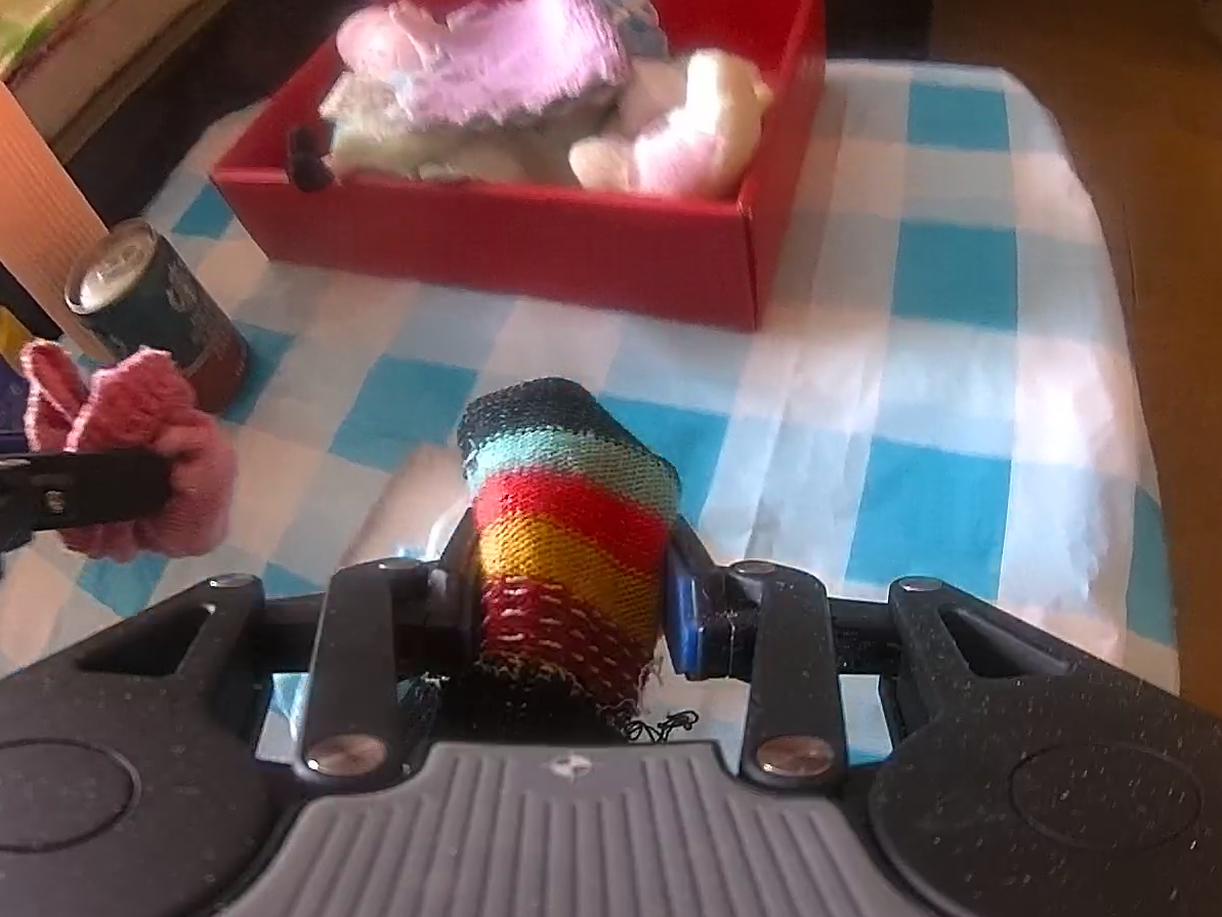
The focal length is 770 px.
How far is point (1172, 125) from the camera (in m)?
0.648
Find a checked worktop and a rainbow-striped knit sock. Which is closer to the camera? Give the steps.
Checked worktop: pixel (954, 379), depth ≈ 26.8 cm
Rainbow-striped knit sock: pixel (569, 512), depth ≈ 11.4 cm
Depths: 11.4 < 26.8
Answer: rainbow-striped knit sock
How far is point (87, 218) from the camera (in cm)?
34.1
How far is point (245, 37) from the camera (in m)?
0.591
